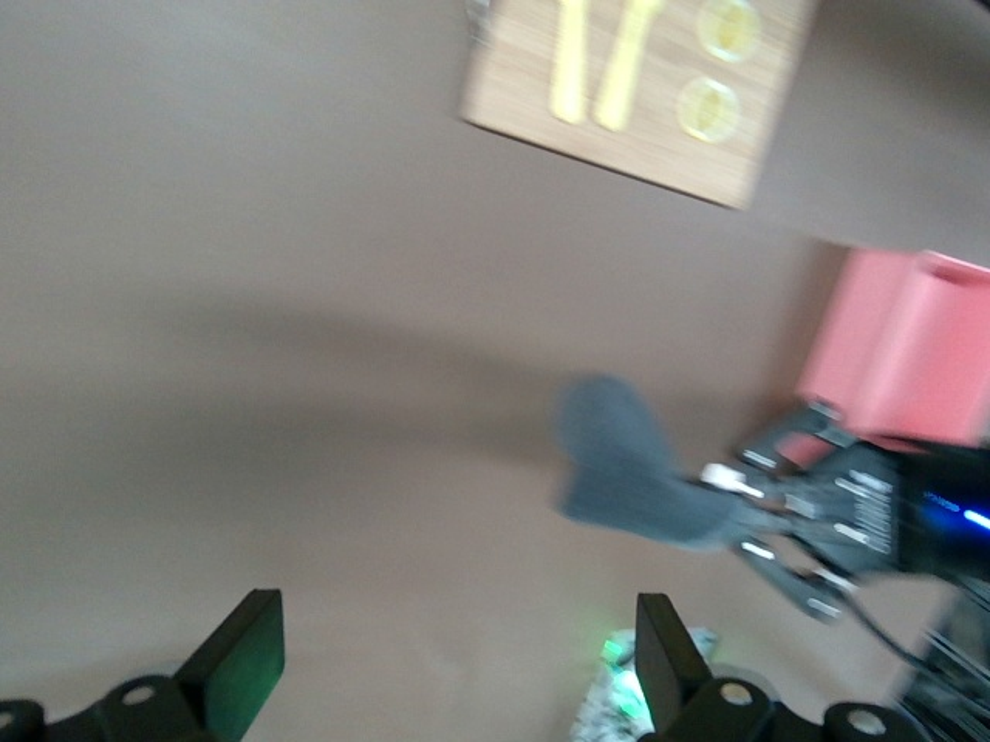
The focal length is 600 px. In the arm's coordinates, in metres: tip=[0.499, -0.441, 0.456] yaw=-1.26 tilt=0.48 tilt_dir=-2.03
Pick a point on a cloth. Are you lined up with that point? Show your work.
Cloth: at (627, 466)
Spot straight below the gripper: (316, 260)
Gap right in the picture: about 0.149 m
Gap up in the picture: about -0.077 m
Picture right, in the arm's axes = (cos(yaw), sin(yaw)) = (cos(-1.26), sin(-1.26)) = (0.306, -0.952)
Picture up, in the arm's axes = (-sin(yaw), cos(yaw)) = (0.952, 0.306)
Move = gap right * picture right + gap up * picture up = 0.149 * (0.306, -0.952) + (-0.077) * (0.952, 0.306) = (-0.028, -0.165) m
New position = tip + move = (0.499, -0.441) + (-0.028, -0.165) = (0.471, -0.606) m
Length of the move = sqrt((-0.028)^2 + (-0.165)^2) = 0.167 m
Lined up (within 0.02 m)? 0.167 >= 0.02, so no
